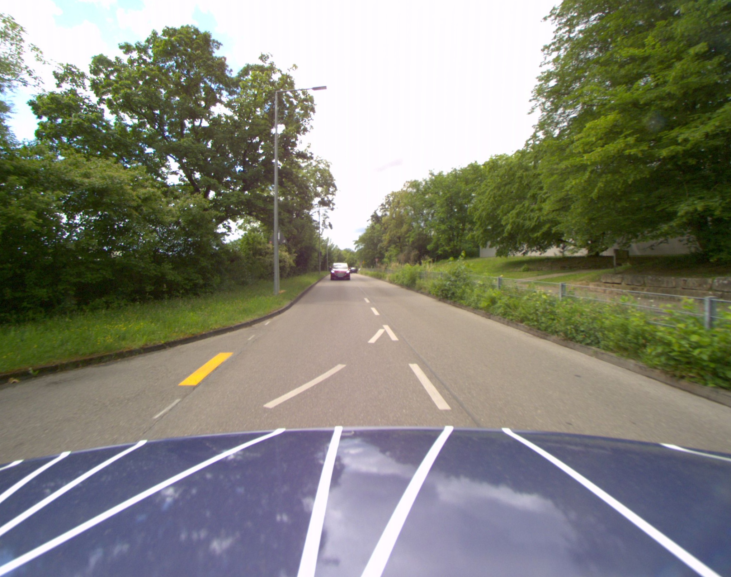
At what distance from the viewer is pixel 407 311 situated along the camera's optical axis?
11153 millimetres

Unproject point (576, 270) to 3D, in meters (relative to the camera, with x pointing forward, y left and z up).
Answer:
(24.13, -14.56, 1.34)

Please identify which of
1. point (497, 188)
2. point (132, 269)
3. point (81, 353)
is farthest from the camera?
point (497, 188)

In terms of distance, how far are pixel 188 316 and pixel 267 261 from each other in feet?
47.4

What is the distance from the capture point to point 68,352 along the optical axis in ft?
17.1

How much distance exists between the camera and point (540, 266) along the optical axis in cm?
2722

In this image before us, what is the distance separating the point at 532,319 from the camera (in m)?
6.96

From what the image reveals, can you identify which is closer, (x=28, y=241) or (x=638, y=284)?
(x=28, y=241)

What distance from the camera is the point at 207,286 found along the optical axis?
13.1m

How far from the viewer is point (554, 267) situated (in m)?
25.8

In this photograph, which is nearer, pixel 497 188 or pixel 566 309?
pixel 566 309

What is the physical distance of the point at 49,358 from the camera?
491 cm

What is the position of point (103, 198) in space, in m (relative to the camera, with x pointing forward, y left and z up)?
(7.93, 6.98, 2.36)

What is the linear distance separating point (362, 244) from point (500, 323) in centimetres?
7012

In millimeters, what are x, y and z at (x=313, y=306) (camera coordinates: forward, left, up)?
(12194, 2017, -653)

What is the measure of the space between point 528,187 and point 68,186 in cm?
2811

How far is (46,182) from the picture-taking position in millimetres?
6453

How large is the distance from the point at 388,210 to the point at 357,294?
47.5 metres

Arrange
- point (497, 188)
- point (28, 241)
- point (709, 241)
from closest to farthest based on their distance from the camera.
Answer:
1. point (28, 241)
2. point (709, 241)
3. point (497, 188)

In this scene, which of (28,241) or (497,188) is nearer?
(28,241)

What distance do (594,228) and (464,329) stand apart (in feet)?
23.3

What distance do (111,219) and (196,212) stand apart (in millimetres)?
3091

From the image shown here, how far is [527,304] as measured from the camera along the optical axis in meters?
7.87
